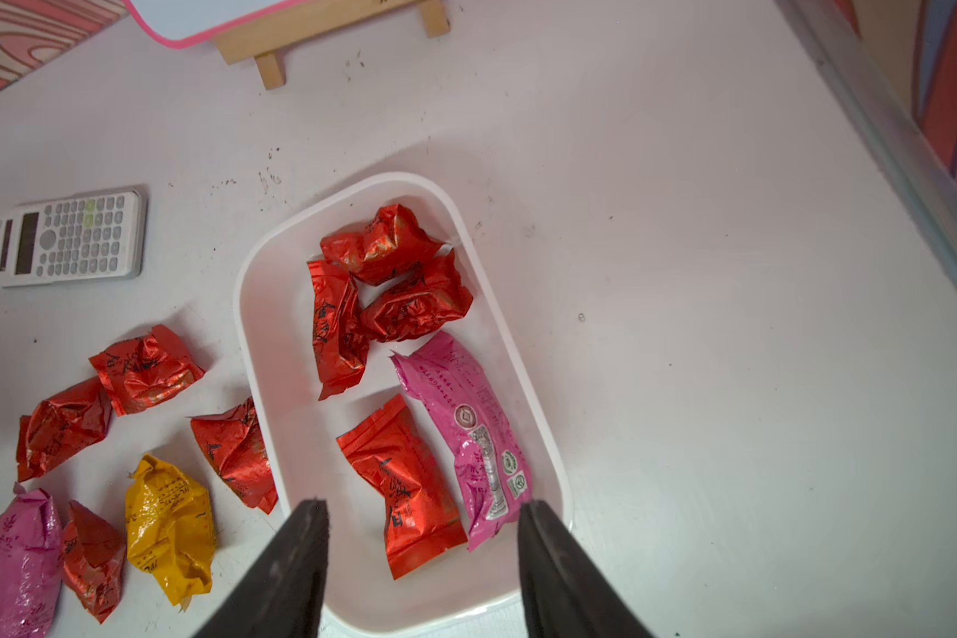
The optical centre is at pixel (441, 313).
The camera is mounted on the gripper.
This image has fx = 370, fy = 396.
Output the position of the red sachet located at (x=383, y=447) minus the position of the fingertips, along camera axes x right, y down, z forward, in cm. (-3.5, 3.7, 16.4)
